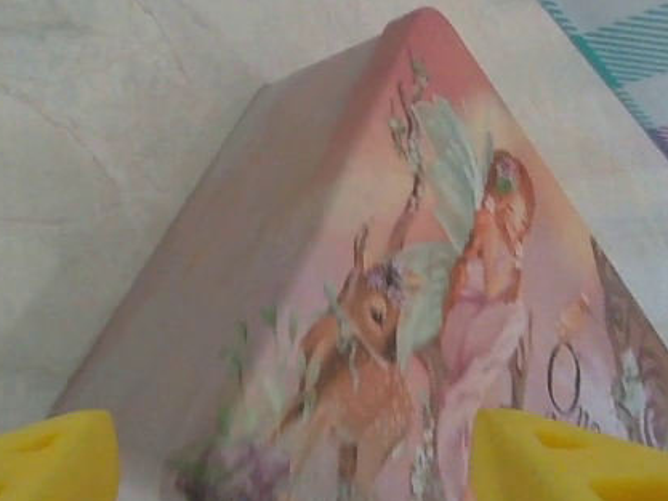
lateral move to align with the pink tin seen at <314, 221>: Right 6 millimeters.
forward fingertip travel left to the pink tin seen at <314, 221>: 74 millimeters.
